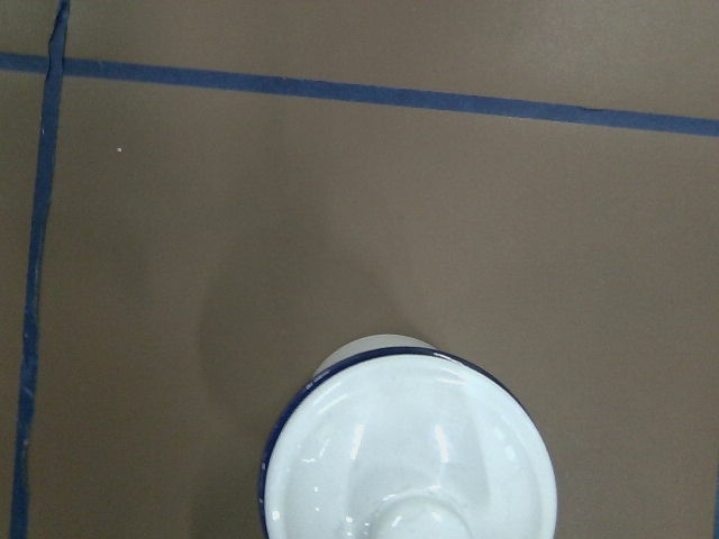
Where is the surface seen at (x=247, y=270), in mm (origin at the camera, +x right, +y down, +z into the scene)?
(-63, -1, 292)

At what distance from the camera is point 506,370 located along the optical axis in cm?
29.4

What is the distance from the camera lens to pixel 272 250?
11.49 inches

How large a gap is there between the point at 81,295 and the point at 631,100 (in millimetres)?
327

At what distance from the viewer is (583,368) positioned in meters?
0.295

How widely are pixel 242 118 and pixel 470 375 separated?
0.191 m

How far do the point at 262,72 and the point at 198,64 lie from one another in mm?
36

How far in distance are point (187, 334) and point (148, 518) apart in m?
0.105

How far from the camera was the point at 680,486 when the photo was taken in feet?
0.970

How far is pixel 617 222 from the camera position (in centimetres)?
29.5

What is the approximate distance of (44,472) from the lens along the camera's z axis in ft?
0.952

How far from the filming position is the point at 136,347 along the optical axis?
0.955ft

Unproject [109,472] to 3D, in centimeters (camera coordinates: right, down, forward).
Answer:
(-14.0, 11.1, 29.1)

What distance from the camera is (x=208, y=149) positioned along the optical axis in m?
0.291

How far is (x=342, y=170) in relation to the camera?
0.292 metres

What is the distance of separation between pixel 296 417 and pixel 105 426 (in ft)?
0.527

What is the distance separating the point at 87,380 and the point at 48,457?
0.048m

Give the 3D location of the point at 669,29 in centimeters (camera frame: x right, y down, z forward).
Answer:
(17.5, -13.8, 29.4)
